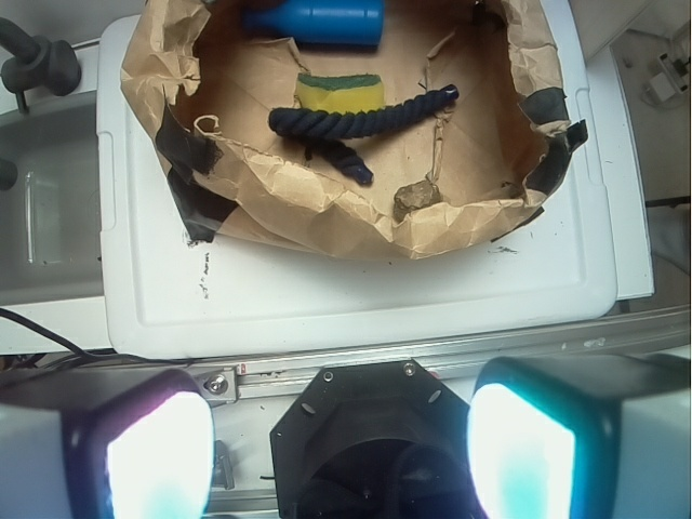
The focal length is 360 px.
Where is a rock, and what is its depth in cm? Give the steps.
Pixel: (416, 197)
Endpoints: (394, 207), (437, 186)
Apparent span = sqrt((437 - 394)**2 + (207 - 186)**2) = 48 px
Actual span ~ 3.5 cm
Distance = focal length * actual span / apparent span = 360 * 3.5 / 48 = 26.2 cm
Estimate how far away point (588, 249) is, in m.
0.282
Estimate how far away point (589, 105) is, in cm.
28.2
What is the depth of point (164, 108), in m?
0.188
